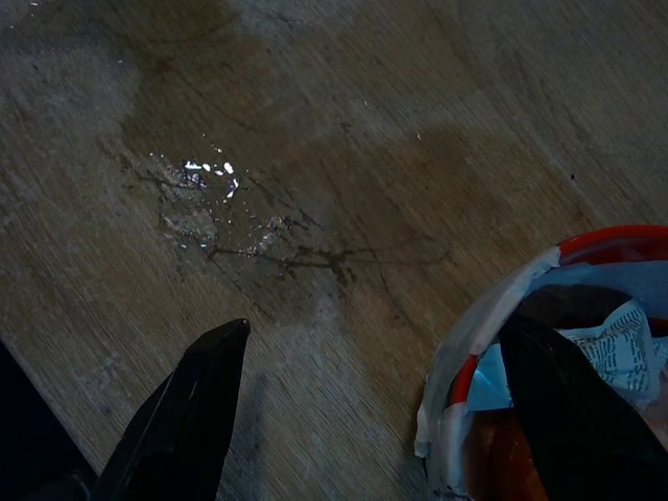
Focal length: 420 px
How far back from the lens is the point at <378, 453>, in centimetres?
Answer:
16.1
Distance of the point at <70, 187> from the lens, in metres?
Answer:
0.169
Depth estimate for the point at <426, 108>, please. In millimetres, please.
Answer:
202
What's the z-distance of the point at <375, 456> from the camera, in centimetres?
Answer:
16.1
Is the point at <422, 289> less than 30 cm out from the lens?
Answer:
yes
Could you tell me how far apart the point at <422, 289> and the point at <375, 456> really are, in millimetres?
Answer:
68
